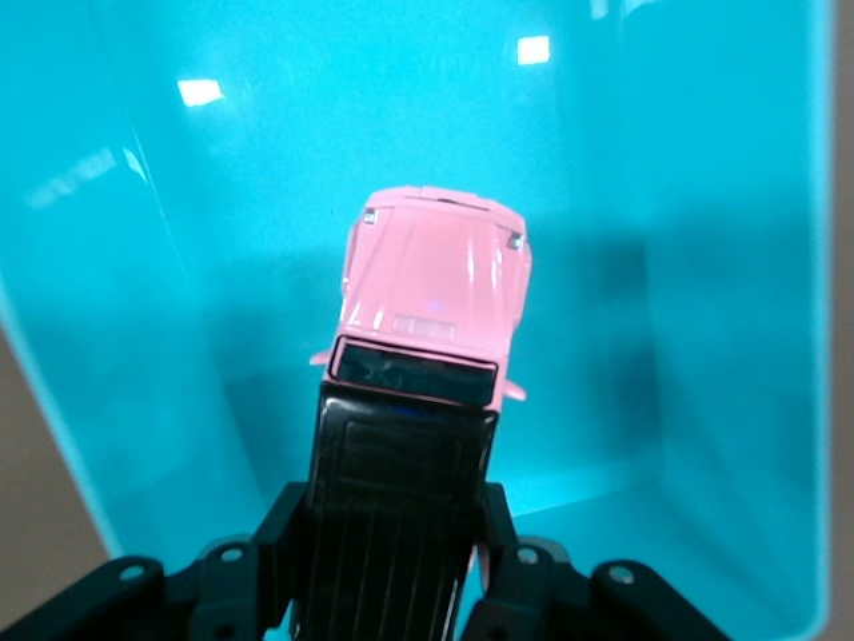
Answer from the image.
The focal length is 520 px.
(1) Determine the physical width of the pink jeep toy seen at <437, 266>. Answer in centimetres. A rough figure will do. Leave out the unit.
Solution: 5
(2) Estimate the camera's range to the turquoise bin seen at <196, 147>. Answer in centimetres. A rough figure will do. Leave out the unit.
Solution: 22
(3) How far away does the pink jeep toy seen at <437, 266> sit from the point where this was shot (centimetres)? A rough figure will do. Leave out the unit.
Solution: 13
